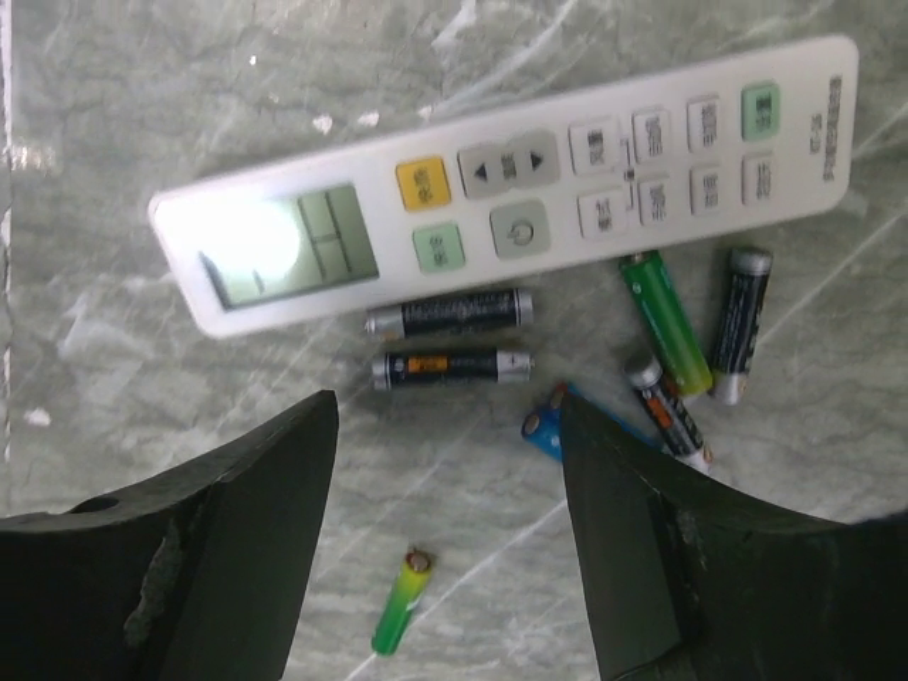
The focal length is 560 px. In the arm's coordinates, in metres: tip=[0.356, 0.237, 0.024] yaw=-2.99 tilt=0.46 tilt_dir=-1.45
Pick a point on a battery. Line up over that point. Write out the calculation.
Battery: at (748, 263)
Where the gripper would land: (445, 385)
Offset right in the picture ≈ 0.077 m
Offset up in the picture ≈ 0.038 m
Picture right, in the arm's axes = (cos(yaw), sin(yaw)) = (cos(-2.99), sin(-2.99)) = (-0.989, -0.151)
Picture up, in the arm's axes = (-sin(yaw), cos(yaw)) = (0.151, -0.989)
Move = offset right × picture right + offset up × picture up = 0.077 × (-0.989, -0.151) + 0.038 × (0.151, -0.989) = (-0.070, -0.049) m
Target = tip + move = (0.356, 0.237) + (-0.070, -0.049) = (0.286, 0.188) m
Distance to move = √((-0.070)² + (-0.049)²) = 0.085 m
Lined up before moving (within 0.02 m)? 0.085 ≥ 0.02, so no
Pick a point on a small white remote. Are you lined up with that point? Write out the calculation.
Small white remote: at (732, 142)
Where the gripper would land: (445, 385)
Offset right in the picture ≈ 0.061 m
Offset up in the picture ≈ 0.068 m
Picture right, in the arm's axes = (cos(yaw), sin(yaw)) = (cos(-2.99), sin(-2.99)) = (-0.989, -0.151)
Picture up, in the arm's axes = (-sin(yaw), cos(yaw)) = (0.151, -0.989)
Move = offset right × picture right + offset up × picture up = 0.061 × (-0.989, -0.151) + 0.068 × (0.151, -0.989) = (-0.050, -0.076) m
Target = tip + move = (0.356, 0.237) + (-0.050, -0.076) = (0.306, 0.161) m
Distance to move = √((-0.050)² + (-0.076)²) = 0.091 m
Lined up (within 0.02 m)? 0.091 ≥ 0.02, so no
